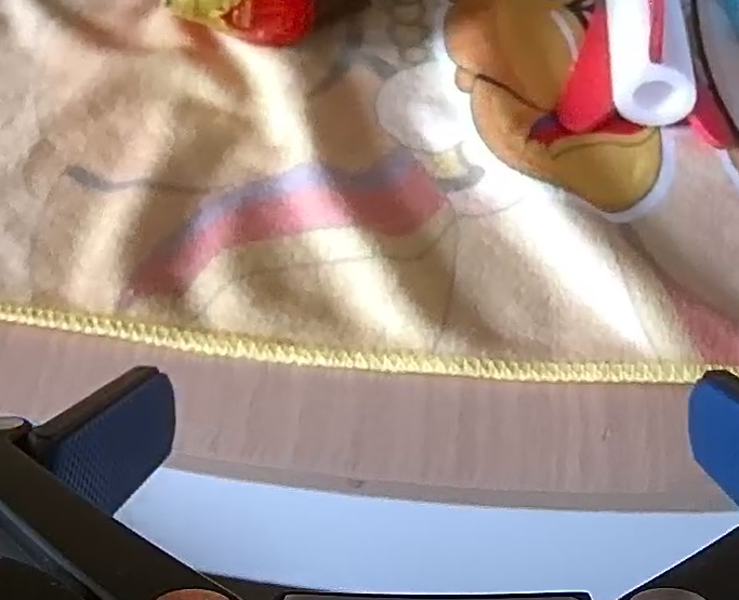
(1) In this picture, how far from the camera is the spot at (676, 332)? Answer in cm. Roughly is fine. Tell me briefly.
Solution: About 22 cm from the camera.
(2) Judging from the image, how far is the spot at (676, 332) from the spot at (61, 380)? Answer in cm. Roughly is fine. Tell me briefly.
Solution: Somewhere around 17 cm.
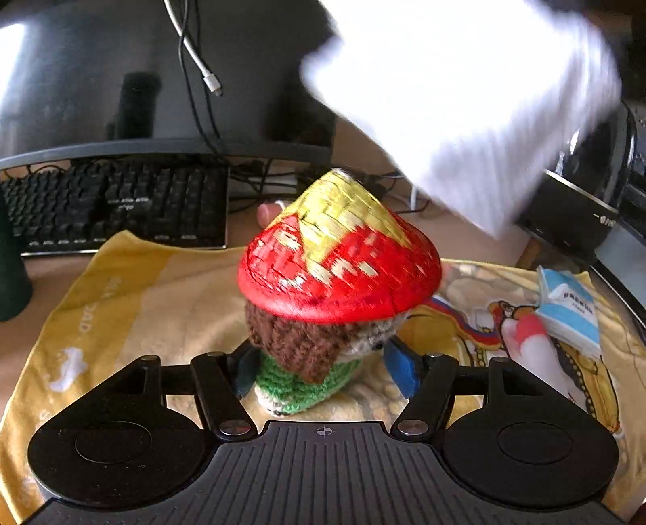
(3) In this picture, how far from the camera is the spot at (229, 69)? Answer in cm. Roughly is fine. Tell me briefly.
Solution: About 23 cm from the camera.
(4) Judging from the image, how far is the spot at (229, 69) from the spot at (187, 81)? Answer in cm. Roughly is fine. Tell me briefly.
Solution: Somewhere around 4 cm.
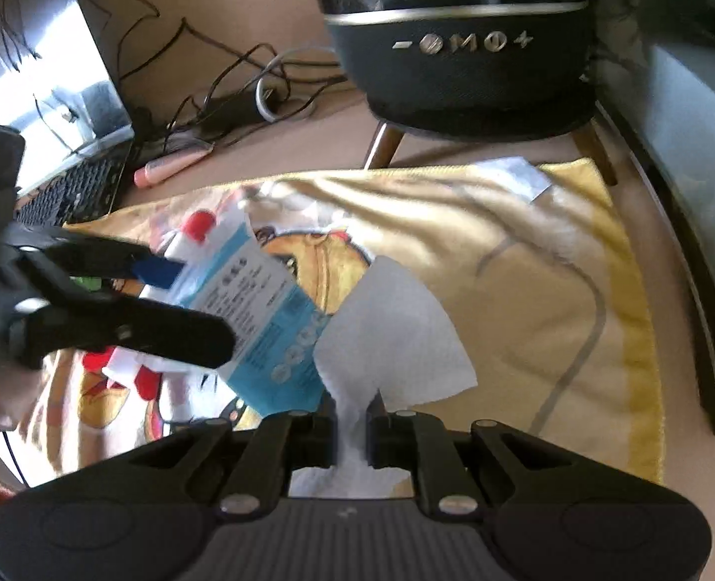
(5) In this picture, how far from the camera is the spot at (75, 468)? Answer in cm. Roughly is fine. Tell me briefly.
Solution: About 20 cm from the camera.
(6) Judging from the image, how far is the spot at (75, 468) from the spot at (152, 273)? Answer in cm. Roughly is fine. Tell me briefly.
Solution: Somewhere around 18 cm.
